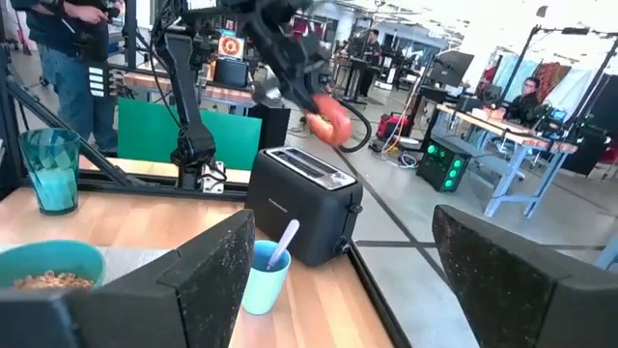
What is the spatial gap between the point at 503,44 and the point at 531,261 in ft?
15.653

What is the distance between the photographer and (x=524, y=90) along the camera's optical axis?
3.275 m

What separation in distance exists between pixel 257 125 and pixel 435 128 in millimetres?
2807

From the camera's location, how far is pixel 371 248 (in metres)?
2.201

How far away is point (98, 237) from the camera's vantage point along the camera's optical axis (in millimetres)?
603

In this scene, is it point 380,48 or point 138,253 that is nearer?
point 138,253

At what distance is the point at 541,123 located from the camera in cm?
293.6

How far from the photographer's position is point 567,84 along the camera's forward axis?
2.875 meters

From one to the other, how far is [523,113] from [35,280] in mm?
3872

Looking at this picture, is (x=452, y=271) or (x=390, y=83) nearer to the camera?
(x=452, y=271)

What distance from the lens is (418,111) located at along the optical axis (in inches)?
174.93

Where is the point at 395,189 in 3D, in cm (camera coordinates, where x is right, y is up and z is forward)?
(90.8, -17.8, 325.5)

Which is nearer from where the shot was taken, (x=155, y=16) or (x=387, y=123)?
(x=155, y=16)

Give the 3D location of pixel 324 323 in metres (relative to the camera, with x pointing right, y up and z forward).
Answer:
(0.028, -0.257, 0.531)

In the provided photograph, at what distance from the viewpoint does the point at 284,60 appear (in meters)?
0.553

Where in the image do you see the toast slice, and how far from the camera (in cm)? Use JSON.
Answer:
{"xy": [322, 123], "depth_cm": 58.8}

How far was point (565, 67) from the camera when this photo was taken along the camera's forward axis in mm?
3074

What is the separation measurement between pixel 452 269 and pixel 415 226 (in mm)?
2716
